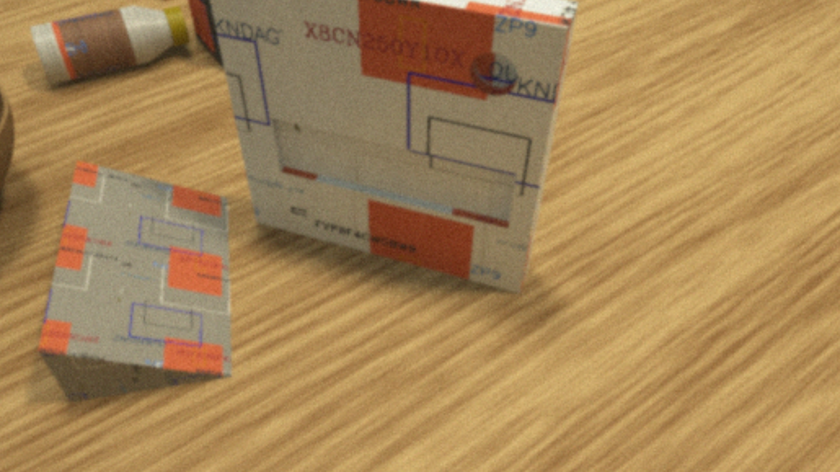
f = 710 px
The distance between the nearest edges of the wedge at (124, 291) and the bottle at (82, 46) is 15.3 centimeters.
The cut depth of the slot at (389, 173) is 0.6 centimeters.
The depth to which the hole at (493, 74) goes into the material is 0.8 centimeters.
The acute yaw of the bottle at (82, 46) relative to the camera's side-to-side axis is 26°.
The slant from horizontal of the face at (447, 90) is 90°.
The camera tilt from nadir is 44°.
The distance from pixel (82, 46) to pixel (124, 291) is 25.7 centimeters.
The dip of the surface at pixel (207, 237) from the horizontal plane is 29°.
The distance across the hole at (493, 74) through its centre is 2.2 centimeters.
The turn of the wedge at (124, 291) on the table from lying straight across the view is 78°.
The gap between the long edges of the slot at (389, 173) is 3.8 centimeters.
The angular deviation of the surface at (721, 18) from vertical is 90°.
